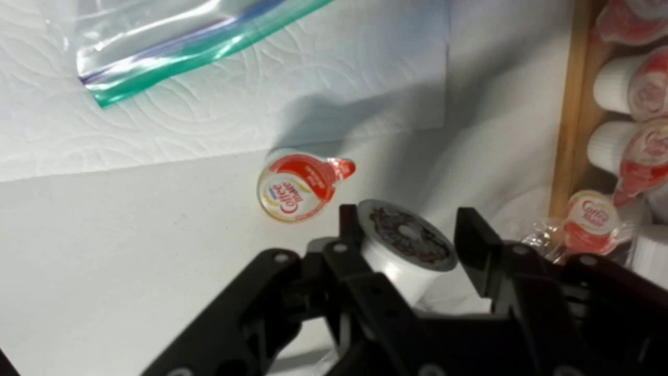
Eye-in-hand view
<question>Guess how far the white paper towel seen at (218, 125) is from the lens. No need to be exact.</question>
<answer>0.18 metres</answer>
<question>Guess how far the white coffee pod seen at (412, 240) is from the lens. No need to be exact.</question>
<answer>0.16 metres</answer>
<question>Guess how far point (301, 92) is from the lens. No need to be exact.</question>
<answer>0.18 metres</answer>
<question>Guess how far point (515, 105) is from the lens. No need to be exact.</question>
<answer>0.21 metres</answer>
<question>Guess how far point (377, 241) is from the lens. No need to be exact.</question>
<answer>0.15 metres</answer>
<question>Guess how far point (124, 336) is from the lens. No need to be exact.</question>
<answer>0.21 metres</answer>
